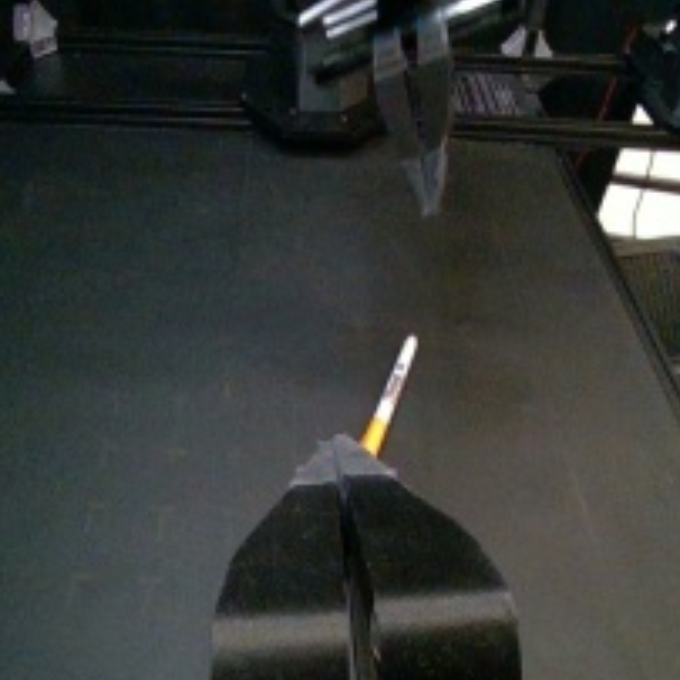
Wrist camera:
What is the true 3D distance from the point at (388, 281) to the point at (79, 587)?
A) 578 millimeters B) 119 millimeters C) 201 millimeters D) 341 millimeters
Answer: D) 341 millimeters
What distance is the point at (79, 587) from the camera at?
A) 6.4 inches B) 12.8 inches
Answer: B) 12.8 inches
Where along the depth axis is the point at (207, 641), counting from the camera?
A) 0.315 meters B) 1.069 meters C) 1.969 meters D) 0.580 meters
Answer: A) 0.315 meters
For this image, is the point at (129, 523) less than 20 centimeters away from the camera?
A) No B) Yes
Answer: A) No
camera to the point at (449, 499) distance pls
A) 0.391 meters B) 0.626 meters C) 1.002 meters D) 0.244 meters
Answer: A) 0.391 meters
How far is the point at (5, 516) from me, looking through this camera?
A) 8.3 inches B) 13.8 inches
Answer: B) 13.8 inches
